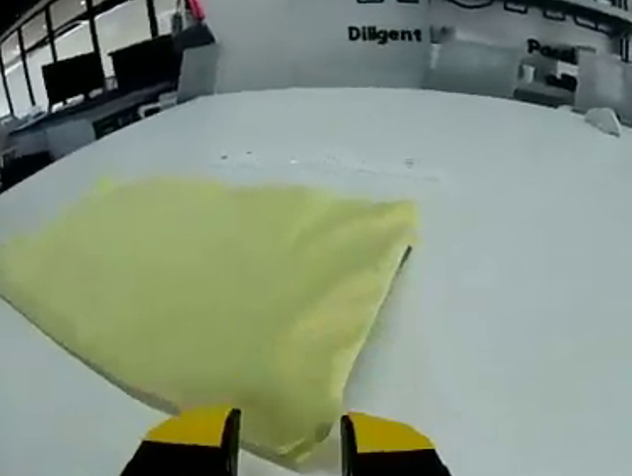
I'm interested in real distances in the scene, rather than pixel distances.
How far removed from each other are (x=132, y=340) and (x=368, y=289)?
132 millimetres

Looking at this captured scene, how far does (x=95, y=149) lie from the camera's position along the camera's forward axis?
0.62 metres

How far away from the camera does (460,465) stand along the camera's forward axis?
10.9cm

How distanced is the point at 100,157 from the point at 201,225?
0.42 meters

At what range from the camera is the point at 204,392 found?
0.472 ft

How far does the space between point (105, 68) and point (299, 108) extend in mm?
4057

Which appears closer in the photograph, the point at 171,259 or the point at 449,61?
the point at 171,259

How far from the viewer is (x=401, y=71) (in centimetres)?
228.7

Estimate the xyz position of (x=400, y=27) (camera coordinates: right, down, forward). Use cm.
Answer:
(61.4, -145.2, 212.1)

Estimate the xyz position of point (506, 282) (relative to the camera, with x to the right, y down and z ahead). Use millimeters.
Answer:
(119, 26, 198)

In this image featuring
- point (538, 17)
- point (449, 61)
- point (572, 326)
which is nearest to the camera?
point (572, 326)

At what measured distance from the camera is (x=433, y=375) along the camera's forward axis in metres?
0.15

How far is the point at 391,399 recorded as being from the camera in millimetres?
140

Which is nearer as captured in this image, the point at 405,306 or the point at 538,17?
the point at 405,306

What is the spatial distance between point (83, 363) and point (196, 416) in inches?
4.53

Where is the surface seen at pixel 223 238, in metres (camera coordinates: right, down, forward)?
(-0.068, 0.000, 0.256)

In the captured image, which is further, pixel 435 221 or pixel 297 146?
pixel 297 146

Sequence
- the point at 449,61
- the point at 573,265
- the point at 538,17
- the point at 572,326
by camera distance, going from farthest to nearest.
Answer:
the point at 538,17 → the point at 449,61 → the point at 573,265 → the point at 572,326

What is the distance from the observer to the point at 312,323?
0.17m

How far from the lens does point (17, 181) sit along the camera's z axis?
1933 mm

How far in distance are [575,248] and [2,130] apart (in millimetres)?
3489

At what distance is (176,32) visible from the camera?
2.16 m

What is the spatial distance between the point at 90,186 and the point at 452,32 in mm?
2087
